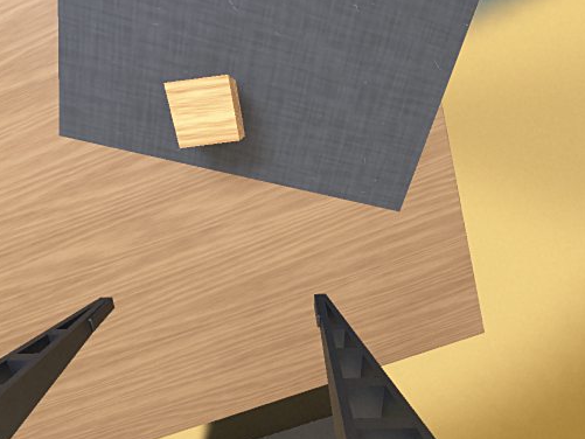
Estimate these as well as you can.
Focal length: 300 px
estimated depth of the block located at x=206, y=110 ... 20.8 cm
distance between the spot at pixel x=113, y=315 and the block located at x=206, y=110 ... 23.7 cm
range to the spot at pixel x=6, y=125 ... 24.4 cm
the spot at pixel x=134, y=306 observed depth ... 30.7 cm
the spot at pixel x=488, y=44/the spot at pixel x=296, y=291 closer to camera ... the spot at pixel x=296, y=291
